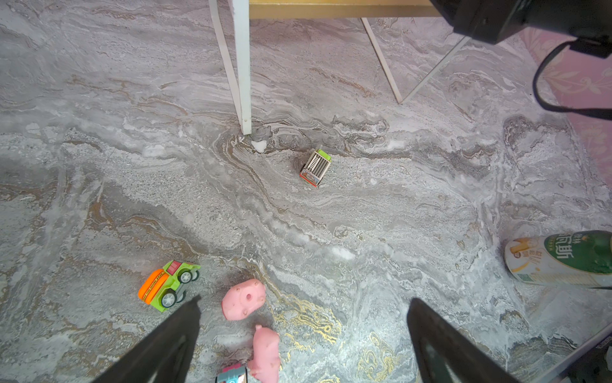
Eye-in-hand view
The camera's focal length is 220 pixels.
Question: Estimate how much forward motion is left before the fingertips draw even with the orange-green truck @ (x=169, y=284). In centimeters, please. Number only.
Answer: 8.5

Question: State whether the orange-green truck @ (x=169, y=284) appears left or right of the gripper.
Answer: left

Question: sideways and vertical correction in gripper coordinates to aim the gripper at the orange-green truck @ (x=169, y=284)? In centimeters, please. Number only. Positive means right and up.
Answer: -13.1, -8.6

